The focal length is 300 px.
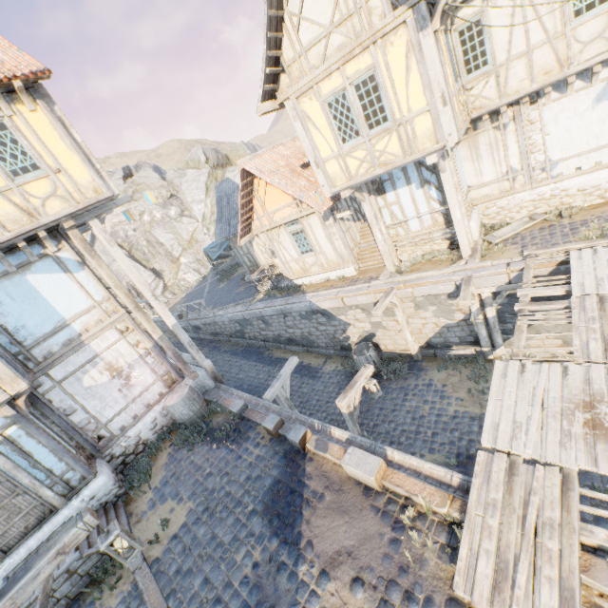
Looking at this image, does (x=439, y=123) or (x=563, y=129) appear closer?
(x=439, y=123)

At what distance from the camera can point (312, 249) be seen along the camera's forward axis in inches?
563

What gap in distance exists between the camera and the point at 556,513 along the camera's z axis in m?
3.97

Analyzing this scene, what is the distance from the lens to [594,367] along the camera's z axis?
17.3 ft

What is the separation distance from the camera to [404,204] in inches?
446

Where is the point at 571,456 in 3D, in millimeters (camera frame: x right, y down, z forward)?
(3849, 2194, 4375)

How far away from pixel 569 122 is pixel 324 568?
13.1 meters

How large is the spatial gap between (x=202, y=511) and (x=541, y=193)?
13.8 metres

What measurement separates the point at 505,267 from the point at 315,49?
7.98 m

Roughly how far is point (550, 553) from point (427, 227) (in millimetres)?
9856

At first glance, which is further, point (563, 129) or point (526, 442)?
point (563, 129)

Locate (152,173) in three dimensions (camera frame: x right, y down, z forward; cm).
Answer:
(-2229, -1922, 4472)

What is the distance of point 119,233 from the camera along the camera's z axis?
1649 inches

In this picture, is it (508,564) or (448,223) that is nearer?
(508,564)

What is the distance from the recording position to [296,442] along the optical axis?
6773 mm

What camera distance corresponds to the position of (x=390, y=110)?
7.92 metres

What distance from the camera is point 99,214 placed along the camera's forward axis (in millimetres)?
8922

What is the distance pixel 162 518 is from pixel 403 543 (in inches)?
214

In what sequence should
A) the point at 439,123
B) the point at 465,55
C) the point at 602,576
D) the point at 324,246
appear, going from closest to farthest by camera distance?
the point at 602,576, the point at 439,123, the point at 465,55, the point at 324,246

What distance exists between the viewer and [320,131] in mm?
9062

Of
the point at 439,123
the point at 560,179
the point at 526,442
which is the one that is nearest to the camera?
the point at 526,442

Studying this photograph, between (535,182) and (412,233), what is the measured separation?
4.19 meters

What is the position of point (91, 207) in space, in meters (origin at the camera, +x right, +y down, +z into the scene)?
(-5.97, -2.71, 8.55)
